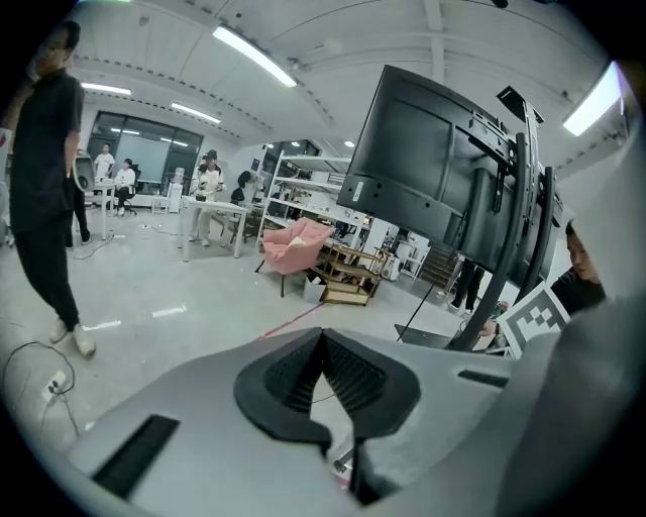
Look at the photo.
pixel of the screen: [434, 172]
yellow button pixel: no yellow button in view
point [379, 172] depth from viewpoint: 0.4 m
